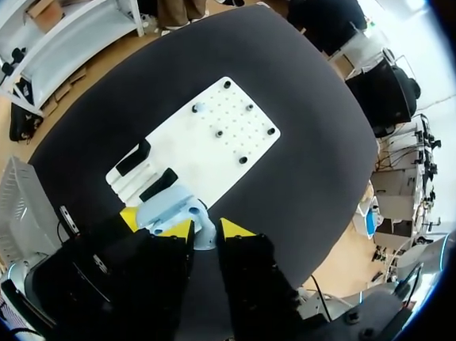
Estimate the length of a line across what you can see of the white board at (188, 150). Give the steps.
Real span ≈ 15.9 cm
Edge pixels: (163, 122), (225, 192)
Span in the image = √((225 − 163)² + (192 − 122)²) = 94 px
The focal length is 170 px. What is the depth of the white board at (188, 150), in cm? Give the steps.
Distance from the camera = focal length × real span ÷ span in the image = 170 × 15.9 ÷ 94 = 28.8 cm
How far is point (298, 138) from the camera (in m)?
0.320
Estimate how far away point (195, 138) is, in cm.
27.9
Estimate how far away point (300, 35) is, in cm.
38.1
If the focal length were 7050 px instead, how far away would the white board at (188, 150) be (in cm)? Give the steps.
Distance from the camera = focal length × real span ÷ span in the image = 7050 × 15.9 ÷ 94 = 1192.5 cm
